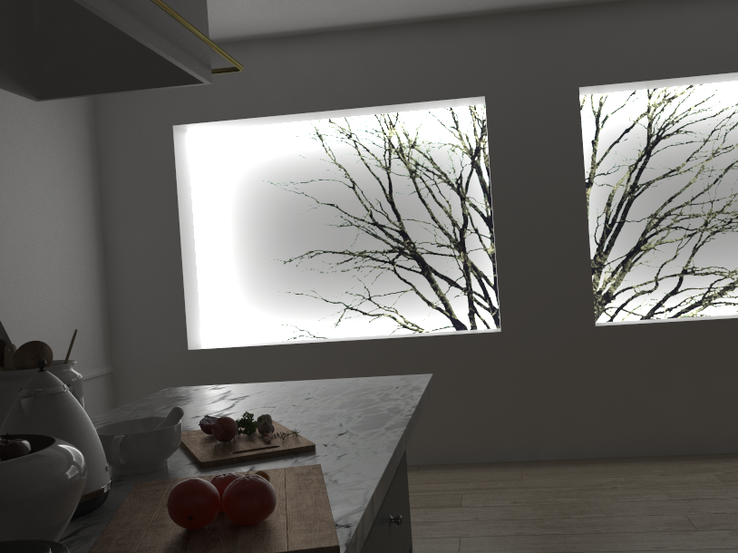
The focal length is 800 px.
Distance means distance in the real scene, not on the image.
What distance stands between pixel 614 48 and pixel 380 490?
3.49 metres

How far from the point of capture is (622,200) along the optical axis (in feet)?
15.0

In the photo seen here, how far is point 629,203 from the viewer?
14.9 feet

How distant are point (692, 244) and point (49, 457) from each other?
4.22m

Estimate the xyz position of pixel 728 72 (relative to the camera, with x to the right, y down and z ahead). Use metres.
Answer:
(1.85, -1.05, 4.08)

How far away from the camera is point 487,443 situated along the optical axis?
4292 mm

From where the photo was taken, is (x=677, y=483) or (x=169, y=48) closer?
(x=169, y=48)

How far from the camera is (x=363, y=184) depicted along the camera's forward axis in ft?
15.7

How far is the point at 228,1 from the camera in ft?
12.5

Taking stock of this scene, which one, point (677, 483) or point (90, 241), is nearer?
point (677, 483)

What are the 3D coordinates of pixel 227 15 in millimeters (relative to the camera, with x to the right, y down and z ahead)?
(-705, -1297, 4007)

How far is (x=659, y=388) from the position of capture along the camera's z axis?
4156 mm

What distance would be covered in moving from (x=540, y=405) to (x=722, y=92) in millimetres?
2040

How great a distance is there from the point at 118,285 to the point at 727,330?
10.8 ft

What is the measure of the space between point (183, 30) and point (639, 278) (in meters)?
3.57

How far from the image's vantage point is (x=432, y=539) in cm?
312

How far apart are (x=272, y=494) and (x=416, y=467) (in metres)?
3.37

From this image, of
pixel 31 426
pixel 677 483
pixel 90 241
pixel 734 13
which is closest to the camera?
pixel 31 426

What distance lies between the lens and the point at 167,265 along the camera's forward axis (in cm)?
454

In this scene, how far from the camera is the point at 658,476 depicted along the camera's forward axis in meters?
3.76

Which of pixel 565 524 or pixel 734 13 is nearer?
pixel 565 524

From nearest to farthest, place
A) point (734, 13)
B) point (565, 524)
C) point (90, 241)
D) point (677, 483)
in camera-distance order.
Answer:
point (565, 524)
point (677, 483)
point (734, 13)
point (90, 241)

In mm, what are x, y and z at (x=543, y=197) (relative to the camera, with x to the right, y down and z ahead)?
(923, -419, 4224)
